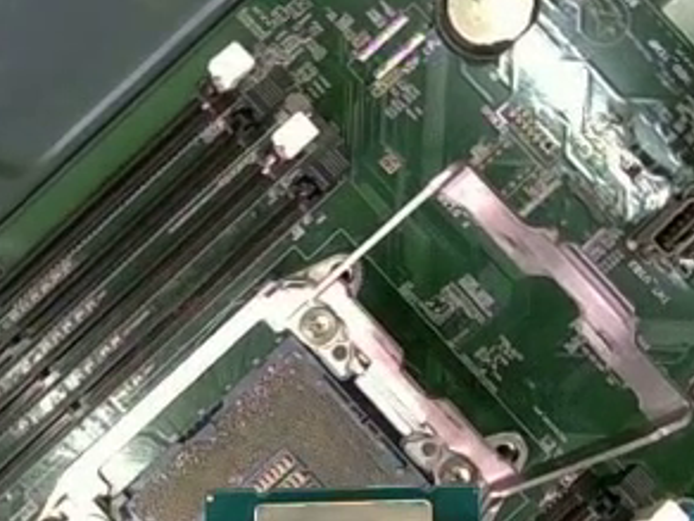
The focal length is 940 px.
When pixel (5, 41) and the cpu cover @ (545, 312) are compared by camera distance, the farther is the cpu cover @ (545, 312).
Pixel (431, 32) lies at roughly 22 cm from the camera.
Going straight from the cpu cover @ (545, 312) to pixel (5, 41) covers 13 cm.
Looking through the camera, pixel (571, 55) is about 22 cm away.
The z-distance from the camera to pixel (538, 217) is 22 cm.
